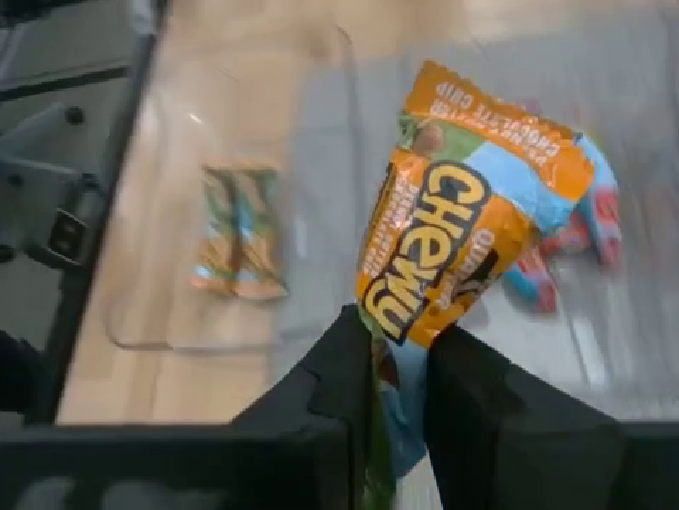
Compare the depth of the spot at <563, 180> and the spot at <600, 318>; which is closer to the camera? Answer: the spot at <563, 180>
Under 1.4 in from the camera, the orange-gold bar near <467, 213>? (yes/no) Answer: no
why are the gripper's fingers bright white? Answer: they aren't white, the gripper's fingers are black.
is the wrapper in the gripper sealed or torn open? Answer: it looks sealed.
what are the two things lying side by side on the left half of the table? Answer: they look like two wrapped snack bars in orange and green packaging.
